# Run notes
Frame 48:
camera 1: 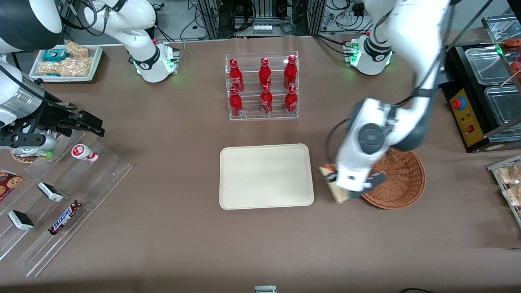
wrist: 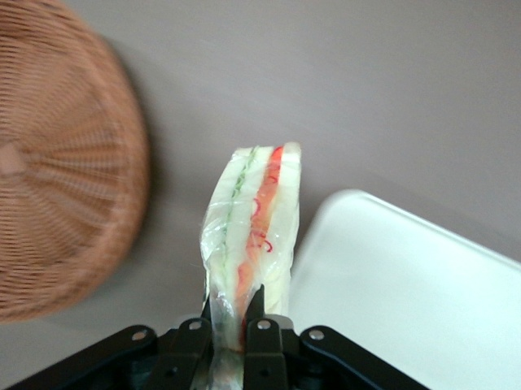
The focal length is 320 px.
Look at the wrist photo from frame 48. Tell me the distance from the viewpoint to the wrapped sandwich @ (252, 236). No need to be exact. 15 centimetres
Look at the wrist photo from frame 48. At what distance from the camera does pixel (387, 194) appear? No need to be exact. 30 centimetres
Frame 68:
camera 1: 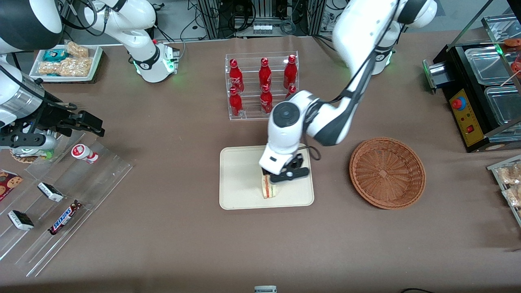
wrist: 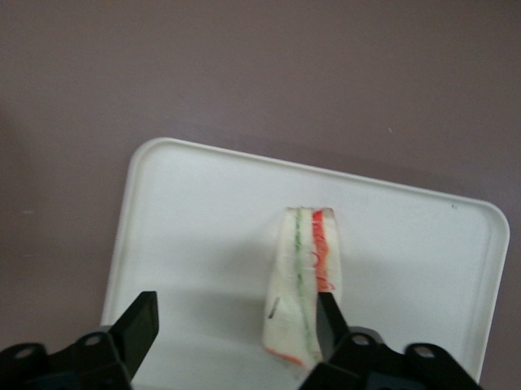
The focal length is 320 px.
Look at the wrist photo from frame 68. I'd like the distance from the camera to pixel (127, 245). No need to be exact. 31 centimetres
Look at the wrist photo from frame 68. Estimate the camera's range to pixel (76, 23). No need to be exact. 31 centimetres
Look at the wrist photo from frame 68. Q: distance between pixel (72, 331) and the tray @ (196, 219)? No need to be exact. 17 centimetres
